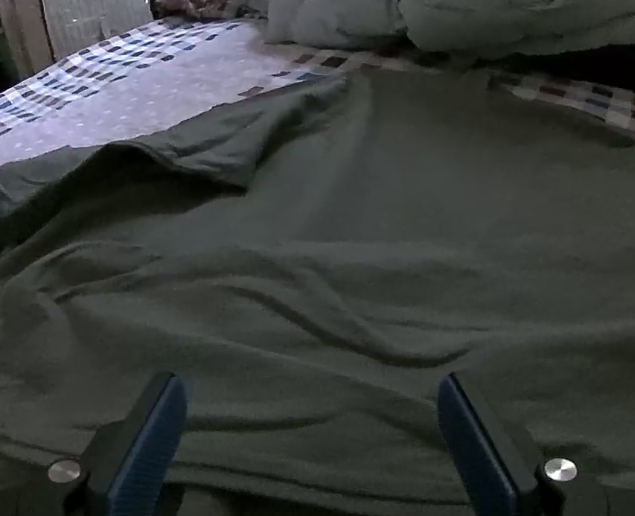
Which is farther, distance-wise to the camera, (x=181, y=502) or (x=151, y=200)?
(x=151, y=200)

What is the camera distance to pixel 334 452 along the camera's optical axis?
0.443 feet

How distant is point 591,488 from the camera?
0.206 ft

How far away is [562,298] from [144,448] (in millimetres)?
190

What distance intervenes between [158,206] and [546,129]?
0.30 m

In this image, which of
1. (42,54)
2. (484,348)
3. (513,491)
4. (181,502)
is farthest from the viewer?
(42,54)

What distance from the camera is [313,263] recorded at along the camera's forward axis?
0.20 metres

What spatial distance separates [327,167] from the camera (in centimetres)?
29.7

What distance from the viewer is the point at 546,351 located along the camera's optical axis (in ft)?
0.53

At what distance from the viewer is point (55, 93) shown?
602 millimetres

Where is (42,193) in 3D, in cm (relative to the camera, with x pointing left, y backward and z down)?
(16.9, -24.5, -4.0)

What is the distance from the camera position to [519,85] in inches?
16.45

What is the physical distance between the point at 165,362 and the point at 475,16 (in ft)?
1.31

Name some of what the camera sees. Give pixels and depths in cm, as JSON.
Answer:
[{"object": "dark green shirt", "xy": [398, 248], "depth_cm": 22.2}]

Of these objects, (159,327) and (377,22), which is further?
(377,22)

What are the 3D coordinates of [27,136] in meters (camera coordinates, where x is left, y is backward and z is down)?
(0.345, -0.455, -0.145)

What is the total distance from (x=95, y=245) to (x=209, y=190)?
92 millimetres

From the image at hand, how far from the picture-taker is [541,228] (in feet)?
0.78
